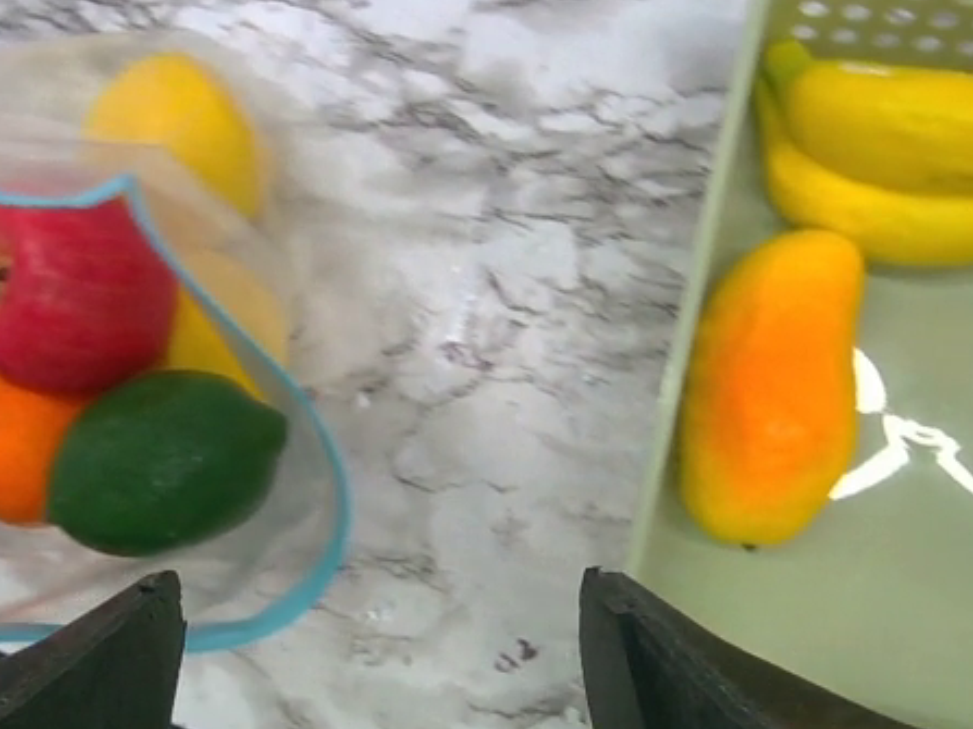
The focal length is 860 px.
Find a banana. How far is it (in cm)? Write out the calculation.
Pixel: (902, 129)
Edges: (929, 193), (939, 71)
Span in pixels = √((939 − 929)² + (193 − 71)²) = 122 px
Physical span ≈ 3.8 cm
Depth = focal length × physical span / span in pixels = 860 × 3.8 / 122 = 26.8 cm
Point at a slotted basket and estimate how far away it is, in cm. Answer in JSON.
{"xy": [941, 597], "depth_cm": 33.3}
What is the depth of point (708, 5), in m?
0.353
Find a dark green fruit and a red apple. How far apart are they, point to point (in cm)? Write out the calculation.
Dark green fruit: pixel (166, 462), depth ≈ 28.3 cm
Red apple: pixel (59, 294), depth ≈ 27.3 cm
Offset across the image ≈ 6.2 cm
Depth offset = 28.3 − 27.3 = 1.0 cm
Straight-line distance = √(offset across the image² + depth offset²) = √(6.2² + 1.0²) = 6.3 cm
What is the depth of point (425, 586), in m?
0.383
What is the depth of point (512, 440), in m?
0.373
